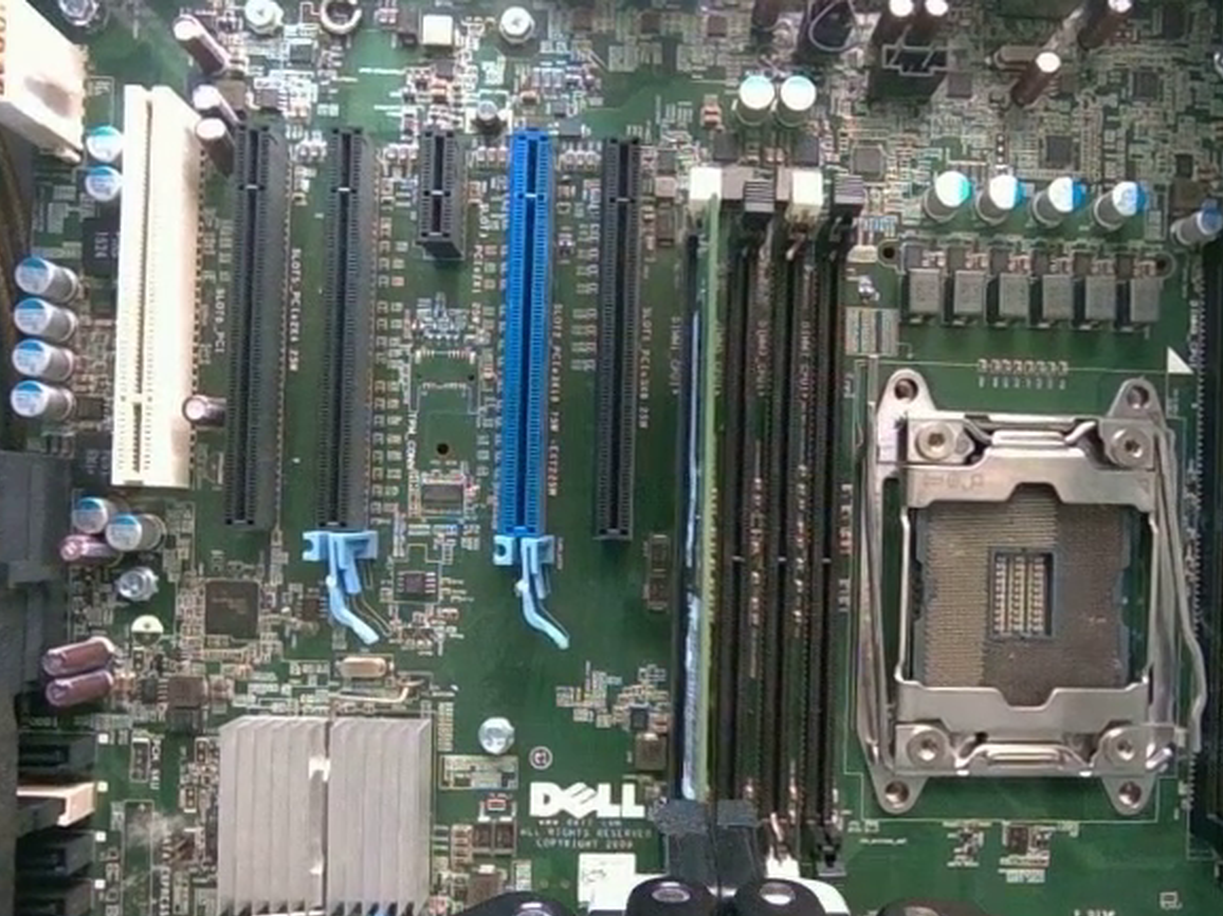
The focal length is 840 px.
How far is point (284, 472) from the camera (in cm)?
19.3
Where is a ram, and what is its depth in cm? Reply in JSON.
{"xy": [699, 510], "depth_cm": 18.6}
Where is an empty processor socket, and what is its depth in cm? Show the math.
Position in the image: (1031, 578)
Opposite edges: (1020, 415), (1020, 775)
Span in pixels = 775 − 415 = 360 px
True span ≈ 8.4 cm
Depth = focal length × true span ÷ span in pixels = 840 × 8.4 ÷ 360 = 19.6 cm
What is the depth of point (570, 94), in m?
0.196
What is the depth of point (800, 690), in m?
0.194
